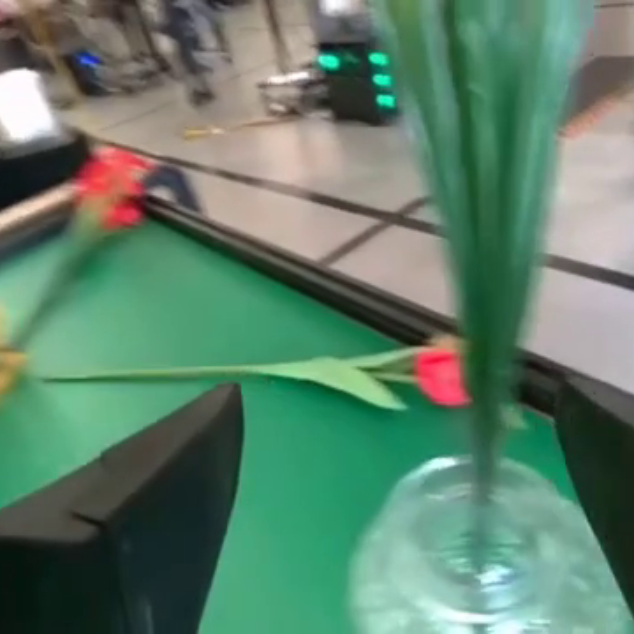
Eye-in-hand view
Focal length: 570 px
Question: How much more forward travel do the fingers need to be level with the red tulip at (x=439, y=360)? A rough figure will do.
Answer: approx. 21 cm

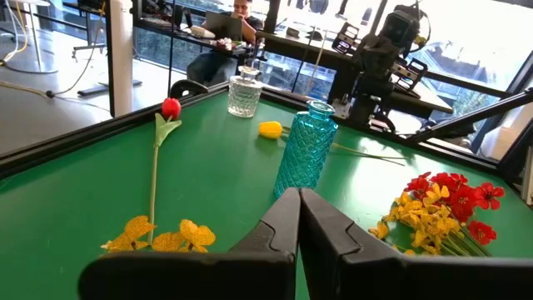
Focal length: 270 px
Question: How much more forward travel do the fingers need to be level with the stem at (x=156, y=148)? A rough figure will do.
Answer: approx. 29 cm

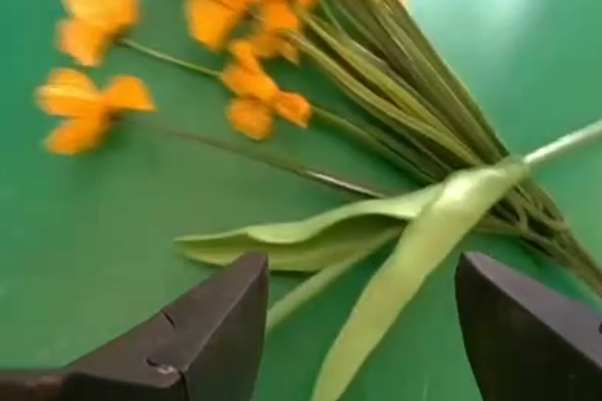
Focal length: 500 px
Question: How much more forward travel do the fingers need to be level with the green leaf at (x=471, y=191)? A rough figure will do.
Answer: approx. 6 cm

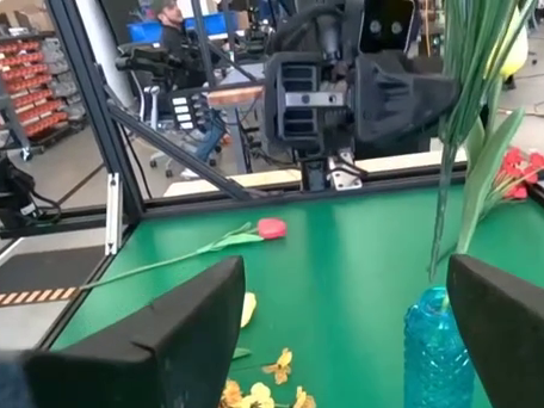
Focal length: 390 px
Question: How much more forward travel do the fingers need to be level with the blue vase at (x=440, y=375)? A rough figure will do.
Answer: approx. 13 cm

